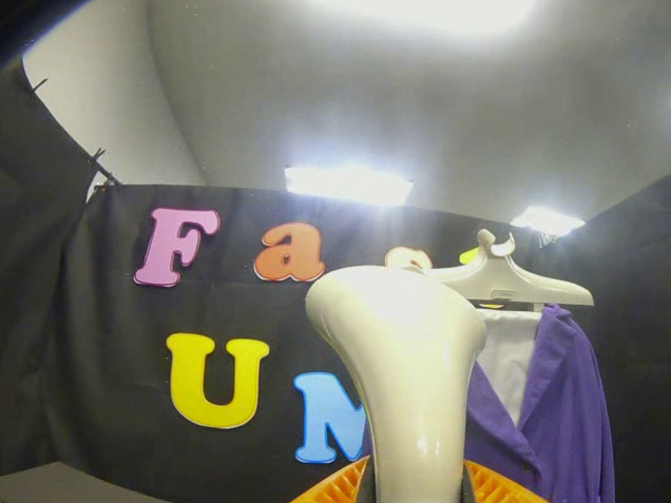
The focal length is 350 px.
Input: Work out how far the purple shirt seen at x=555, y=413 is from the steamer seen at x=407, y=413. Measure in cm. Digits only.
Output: 39.5
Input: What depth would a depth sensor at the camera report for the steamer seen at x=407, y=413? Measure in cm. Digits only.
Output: 10.8
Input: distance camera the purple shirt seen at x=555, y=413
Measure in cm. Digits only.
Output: 34.2
